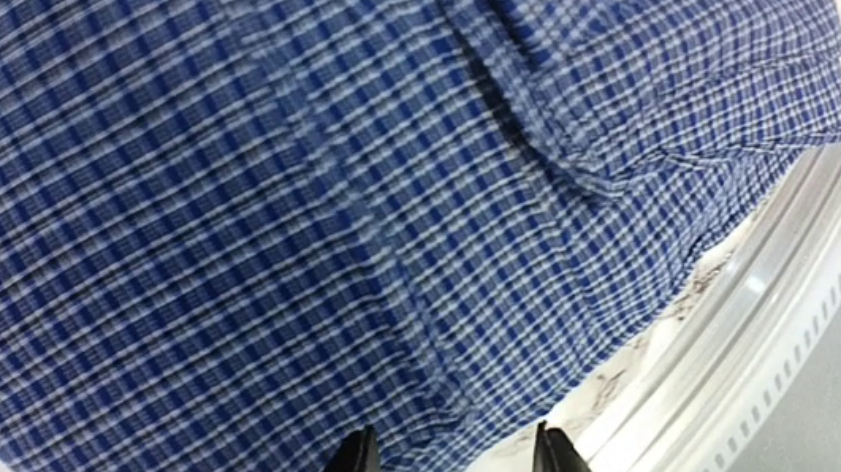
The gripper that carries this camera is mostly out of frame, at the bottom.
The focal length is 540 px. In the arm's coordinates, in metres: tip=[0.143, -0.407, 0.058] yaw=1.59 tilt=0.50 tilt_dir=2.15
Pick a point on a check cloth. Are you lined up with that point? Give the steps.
Check cloth: pixel (355, 103)
Going straight down, the gripper lands at: (390, 365)
Offset right in the image ≈ -0.004 m
Offset up in the image ≈ 0.065 m
Image right, in the arm's axes = (cos(yaw), sin(yaw)) = (cos(1.59), sin(1.59)) = (-0.019, 1.000)
Image up, in the arm's axes = (-sin(yaw), cos(yaw)) = (-1.000, -0.019)
Move = offset right · image right + offset up · image up = -0.004 · (-0.019, 1.000) + 0.065 · (-1.000, -0.019) = (-0.065, -0.005) m
New position = tip + move = (0.143, -0.407) + (-0.065, -0.005) = (0.078, -0.412) m
Length of the move = √((-0.065)² + (-0.005)²) = 0.065 m
Lined up (within 0.02 m)? 0.065 ≥ 0.02, so no
